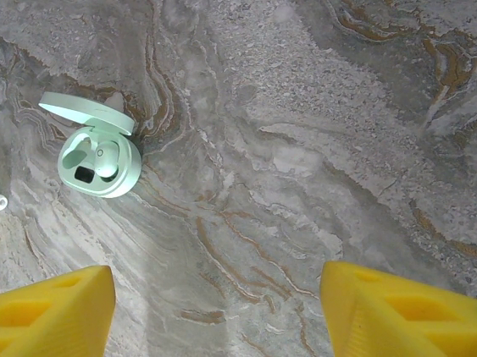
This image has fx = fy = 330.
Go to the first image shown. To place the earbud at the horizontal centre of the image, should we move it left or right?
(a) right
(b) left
(a) right
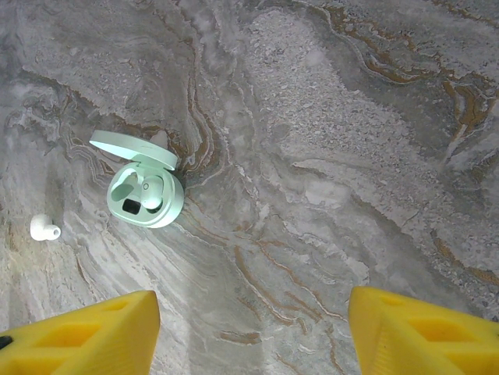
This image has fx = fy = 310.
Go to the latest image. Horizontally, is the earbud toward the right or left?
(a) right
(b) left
(b) left
